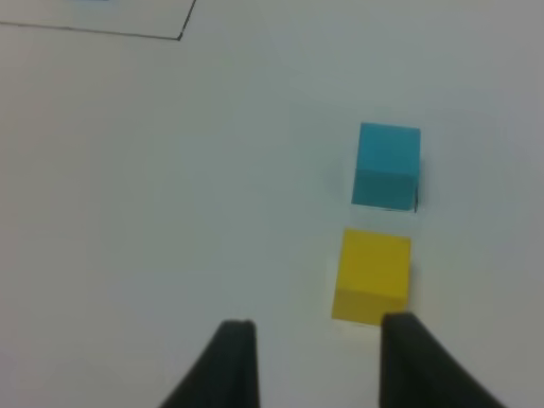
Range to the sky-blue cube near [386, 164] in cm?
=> 40.9 centimetres
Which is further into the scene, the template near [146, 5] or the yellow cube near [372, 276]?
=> The template
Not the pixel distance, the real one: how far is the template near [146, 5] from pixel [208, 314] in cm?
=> 32.4 centimetres
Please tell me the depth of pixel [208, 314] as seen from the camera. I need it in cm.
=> 39.2 centimetres
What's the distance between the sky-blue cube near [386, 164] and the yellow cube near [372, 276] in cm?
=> 8.2 centimetres
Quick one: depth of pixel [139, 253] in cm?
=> 42.0 centimetres
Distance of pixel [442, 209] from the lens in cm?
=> 43.4 centimetres
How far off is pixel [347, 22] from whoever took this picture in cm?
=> 56.5 centimetres
